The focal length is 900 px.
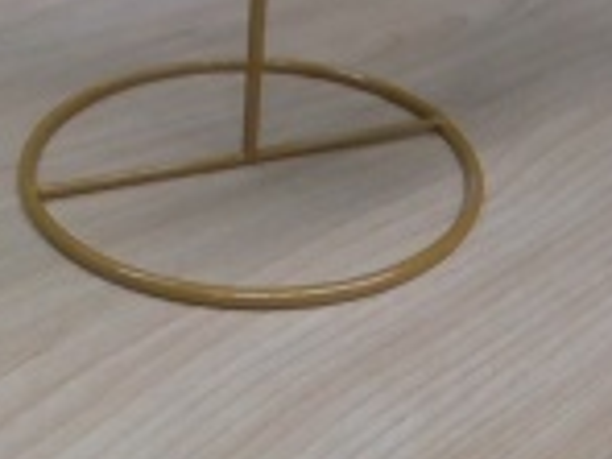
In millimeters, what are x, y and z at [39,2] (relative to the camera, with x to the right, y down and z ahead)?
(-132, -112, 434)

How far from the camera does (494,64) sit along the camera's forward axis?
40.1 cm

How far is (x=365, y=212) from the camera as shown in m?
0.30

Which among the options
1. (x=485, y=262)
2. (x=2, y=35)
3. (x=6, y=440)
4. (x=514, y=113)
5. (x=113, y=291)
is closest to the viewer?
(x=6, y=440)

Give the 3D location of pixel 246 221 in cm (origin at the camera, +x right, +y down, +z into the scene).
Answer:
(-2.0, -0.3, 28.8)

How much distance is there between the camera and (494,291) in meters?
0.27

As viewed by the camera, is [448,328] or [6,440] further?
[448,328]

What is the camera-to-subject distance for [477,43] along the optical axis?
42.0 cm

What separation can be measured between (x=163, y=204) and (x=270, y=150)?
0.158 ft

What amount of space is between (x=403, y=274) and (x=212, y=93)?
13.5 cm

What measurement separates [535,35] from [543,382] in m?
0.24

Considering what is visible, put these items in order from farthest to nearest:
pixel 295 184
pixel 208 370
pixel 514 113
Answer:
1. pixel 514 113
2. pixel 295 184
3. pixel 208 370

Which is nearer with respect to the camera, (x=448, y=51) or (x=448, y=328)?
(x=448, y=328)

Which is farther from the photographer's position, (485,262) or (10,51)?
(10,51)

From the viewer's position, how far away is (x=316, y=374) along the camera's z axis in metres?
0.23

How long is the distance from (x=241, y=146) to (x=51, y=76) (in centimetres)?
9.7

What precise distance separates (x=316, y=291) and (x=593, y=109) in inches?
6.85

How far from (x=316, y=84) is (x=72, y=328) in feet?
0.56

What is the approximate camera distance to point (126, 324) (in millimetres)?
245

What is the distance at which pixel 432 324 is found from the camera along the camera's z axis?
25.3 cm

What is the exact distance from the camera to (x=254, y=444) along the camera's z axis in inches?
8.41

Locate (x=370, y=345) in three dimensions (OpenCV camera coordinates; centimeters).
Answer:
(1.7, 3.1, 24.5)

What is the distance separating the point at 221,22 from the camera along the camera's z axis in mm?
423
